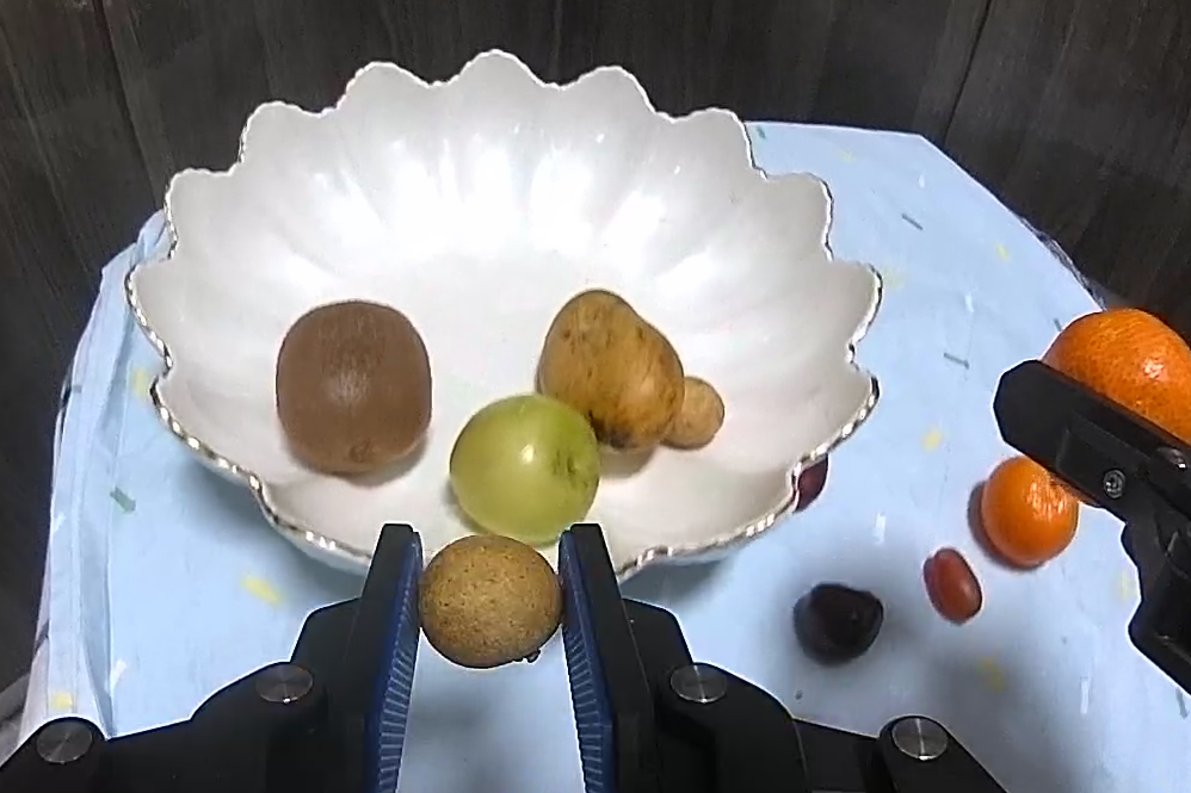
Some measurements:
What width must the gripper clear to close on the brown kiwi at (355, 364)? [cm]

5.2 cm.

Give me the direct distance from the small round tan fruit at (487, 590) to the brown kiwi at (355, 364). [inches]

5.5 in.

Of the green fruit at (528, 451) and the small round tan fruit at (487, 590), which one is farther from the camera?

The green fruit.

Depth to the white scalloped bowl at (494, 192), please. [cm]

36.6 cm.

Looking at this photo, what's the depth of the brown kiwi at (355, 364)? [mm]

235 mm.

